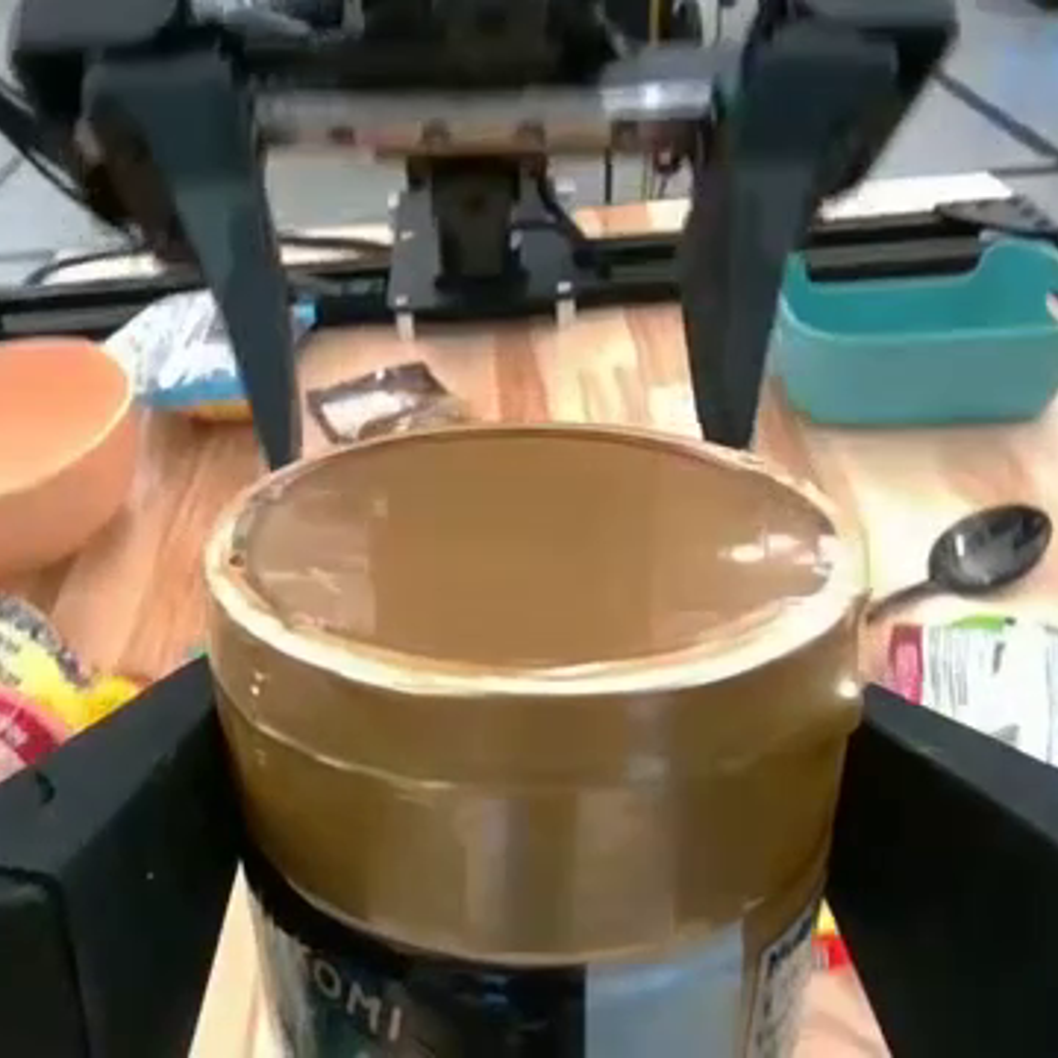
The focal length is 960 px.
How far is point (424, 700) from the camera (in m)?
0.064
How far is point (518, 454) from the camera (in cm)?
10.8
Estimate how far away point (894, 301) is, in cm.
54.9
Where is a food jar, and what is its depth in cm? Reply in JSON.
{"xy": [542, 733], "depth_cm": 6.4}
